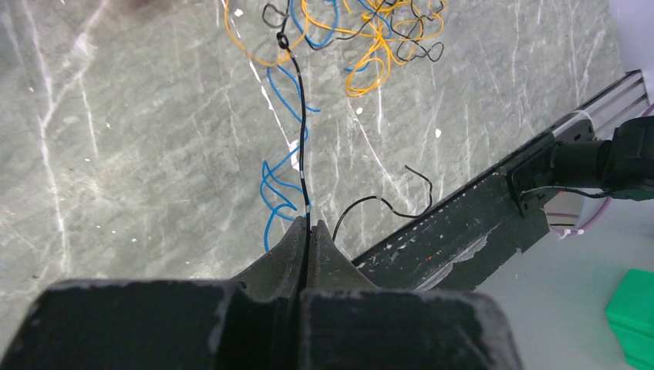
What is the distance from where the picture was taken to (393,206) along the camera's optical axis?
362 millimetres

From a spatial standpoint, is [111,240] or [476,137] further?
[476,137]

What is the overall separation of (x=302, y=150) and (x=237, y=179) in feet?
0.217

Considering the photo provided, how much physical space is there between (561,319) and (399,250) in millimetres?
322

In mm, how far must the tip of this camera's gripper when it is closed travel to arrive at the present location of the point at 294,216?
167

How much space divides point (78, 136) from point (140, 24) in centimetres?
9.8

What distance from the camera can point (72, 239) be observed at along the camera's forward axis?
0.794 feet

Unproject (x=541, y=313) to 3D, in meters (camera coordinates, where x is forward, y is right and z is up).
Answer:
(0.468, 0.306, -0.180)

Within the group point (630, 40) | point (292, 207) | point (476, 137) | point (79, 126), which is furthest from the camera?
point (630, 40)

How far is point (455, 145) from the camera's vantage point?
397mm

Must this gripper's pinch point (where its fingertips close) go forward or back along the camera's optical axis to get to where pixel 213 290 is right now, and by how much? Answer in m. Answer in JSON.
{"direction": "back", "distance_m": 0.115}

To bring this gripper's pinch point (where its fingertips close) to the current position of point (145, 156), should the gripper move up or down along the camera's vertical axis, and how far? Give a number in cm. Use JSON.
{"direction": "up", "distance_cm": 4.1}

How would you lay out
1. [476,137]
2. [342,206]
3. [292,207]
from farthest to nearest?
[476,137] > [342,206] > [292,207]

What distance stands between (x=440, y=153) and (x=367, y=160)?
101 millimetres

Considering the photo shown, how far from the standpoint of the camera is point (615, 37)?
1.777ft

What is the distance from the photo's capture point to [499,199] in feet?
1.409

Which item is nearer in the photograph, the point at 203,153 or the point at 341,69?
the point at 203,153

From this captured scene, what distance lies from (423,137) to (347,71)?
116 millimetres

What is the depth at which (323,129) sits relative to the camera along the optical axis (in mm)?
324

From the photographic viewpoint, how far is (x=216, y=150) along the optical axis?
0.283 meters

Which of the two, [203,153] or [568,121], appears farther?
[568,121]

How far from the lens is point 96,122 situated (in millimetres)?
246

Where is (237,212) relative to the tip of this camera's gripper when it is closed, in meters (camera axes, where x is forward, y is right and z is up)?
(0.143, -0.071, -0.005)

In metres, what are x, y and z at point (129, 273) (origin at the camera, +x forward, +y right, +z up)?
(0.258, -0.154, -0.067)

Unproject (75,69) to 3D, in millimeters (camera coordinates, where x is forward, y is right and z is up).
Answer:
(240, -183, 86)

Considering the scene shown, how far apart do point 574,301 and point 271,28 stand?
1.875 feet

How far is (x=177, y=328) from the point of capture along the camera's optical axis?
3.1 cm
